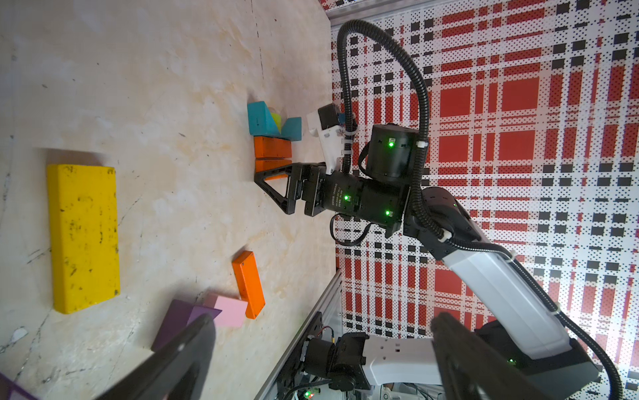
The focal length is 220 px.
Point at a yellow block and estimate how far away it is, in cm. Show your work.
Location: (83, 204)
Edges: (80, 165), (87, 307)
Apparent size = √((87 − 80)² + (307 − 165)²) = 142 px
True size ≈ 8.7 cm
Depth = focal length × true size / apparent size = 220 × 8.7 / 142 = 13.5 cm
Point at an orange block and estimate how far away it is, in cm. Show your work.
Location: (245, 268)
Edges: (241, 253), (256, 315)
Apparent size = √((256 − 241)² + (315 − 253)²) = 64 px
True size ≈ 9.1 cm
Depth = focal length × true size / apparent size = 220 × 9.1 / 64 = 31.3 cm
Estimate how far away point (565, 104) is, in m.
0.513
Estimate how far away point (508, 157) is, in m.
0.562
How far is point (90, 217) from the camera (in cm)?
15.0
